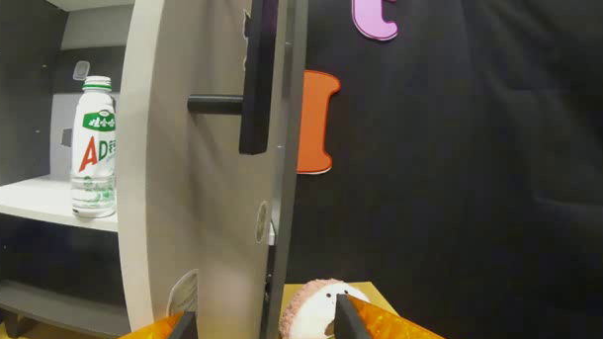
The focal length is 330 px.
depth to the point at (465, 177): 984 millimeters
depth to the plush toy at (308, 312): 569 millimeters
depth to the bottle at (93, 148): 329 millimeters
